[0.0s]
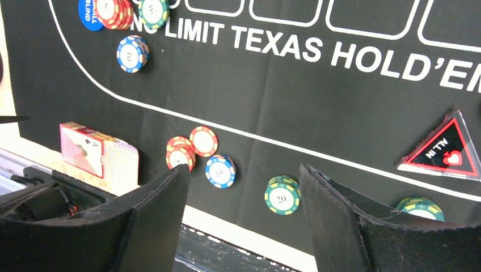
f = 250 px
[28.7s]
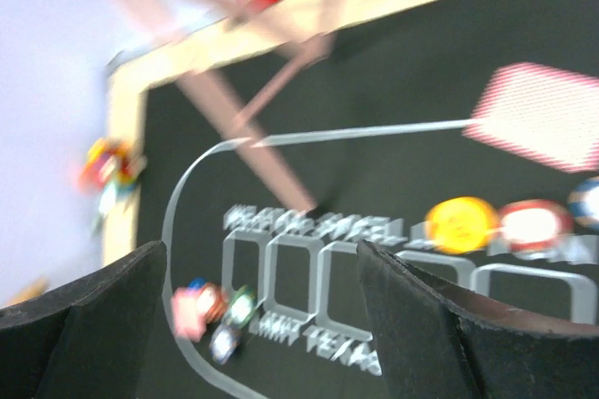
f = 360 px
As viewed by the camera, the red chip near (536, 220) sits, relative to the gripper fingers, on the right.
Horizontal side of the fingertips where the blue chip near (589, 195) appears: right
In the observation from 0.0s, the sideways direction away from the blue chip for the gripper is right.
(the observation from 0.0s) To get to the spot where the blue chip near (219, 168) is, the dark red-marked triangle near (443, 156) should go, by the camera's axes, 21.2 cm to the left, 2.1 cm down and 8.2 cm forward.
